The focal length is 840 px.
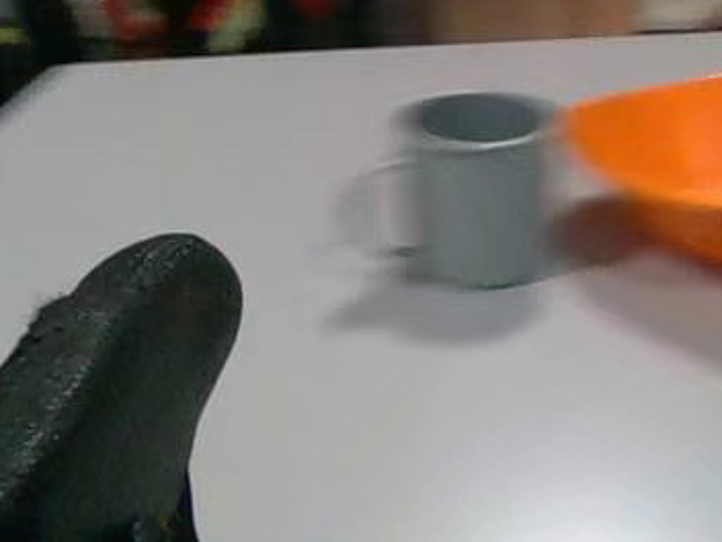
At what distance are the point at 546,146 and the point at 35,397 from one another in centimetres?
34.3

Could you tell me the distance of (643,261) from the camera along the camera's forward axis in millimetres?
421

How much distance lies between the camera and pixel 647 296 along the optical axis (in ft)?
1.297

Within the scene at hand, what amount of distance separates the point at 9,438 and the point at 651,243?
41.3 centimetres

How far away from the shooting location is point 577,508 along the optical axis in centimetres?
29.0

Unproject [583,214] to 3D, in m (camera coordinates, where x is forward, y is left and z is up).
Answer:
(0.466, -0.126, 0.032)

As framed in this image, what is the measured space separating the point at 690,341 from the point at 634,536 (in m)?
0.118

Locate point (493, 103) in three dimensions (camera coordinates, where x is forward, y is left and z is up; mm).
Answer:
(428, -69, 87)

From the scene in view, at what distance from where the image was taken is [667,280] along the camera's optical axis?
405mm

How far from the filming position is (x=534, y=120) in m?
0.413

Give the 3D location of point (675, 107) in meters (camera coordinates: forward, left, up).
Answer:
(0.482, -0.189, 0.097)

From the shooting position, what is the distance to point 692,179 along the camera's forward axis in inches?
18.66

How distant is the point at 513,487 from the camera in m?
0.301

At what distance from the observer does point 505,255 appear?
1.322ft

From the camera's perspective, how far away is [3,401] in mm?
67
